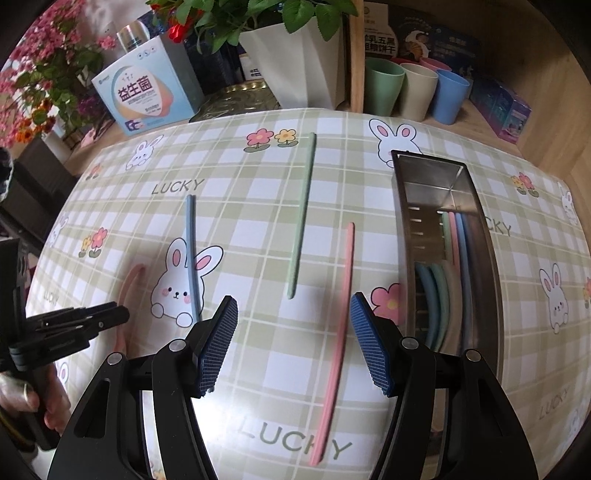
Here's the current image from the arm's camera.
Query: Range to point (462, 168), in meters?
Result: approximately 0.194 meters
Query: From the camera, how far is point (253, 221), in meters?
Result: approximately 0.238 meters
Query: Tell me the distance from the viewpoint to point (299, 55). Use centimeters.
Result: approximately 23.7 centimeters
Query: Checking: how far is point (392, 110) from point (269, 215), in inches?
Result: approximately 12.7 inches
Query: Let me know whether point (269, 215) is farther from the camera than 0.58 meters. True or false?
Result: false
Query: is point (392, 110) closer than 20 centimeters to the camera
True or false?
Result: false
